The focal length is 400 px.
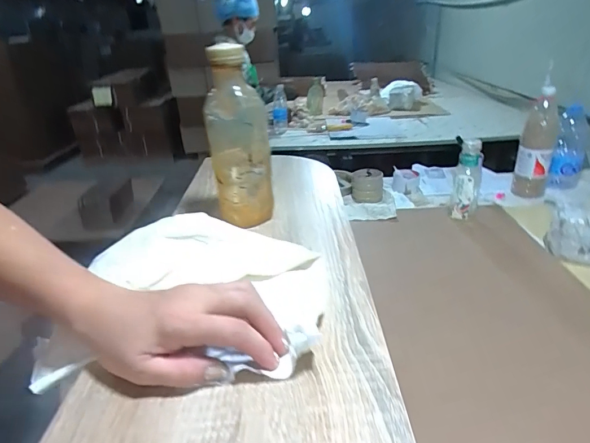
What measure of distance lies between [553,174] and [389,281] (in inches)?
26.98

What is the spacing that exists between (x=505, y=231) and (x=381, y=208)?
31.5 centimetres

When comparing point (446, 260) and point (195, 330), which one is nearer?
point (195, 330)

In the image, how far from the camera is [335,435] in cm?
24.9

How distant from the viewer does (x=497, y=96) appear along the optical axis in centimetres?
224.9

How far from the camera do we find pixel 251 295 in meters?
0.30

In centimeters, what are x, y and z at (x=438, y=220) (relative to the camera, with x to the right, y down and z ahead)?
(38.8, -0.2, 107.2)

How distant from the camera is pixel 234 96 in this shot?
18.11 inches

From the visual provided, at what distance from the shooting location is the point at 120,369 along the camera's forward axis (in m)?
0.28

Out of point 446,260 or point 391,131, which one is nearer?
point 446,260

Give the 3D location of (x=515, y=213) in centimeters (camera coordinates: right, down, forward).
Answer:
(65.7, -2.5, 118.2)

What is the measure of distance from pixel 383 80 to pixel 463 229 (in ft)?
6.16

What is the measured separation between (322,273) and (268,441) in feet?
0.62

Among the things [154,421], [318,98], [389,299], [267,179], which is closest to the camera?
[154,421]

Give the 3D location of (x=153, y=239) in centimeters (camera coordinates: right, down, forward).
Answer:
(-14.7, 1.8, 41.2)

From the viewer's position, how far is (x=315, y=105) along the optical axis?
2302 mm

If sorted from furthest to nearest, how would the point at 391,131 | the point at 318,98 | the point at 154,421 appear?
the point at 318,98 > the point at 391,131 > the point at 154,421

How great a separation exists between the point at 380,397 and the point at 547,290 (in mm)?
654

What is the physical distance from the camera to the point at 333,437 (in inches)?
9.77

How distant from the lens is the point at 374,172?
1.26m

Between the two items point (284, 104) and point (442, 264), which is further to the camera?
point (284, 104)

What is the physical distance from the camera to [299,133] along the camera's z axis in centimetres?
196.7

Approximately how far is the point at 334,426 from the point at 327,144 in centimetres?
168.8
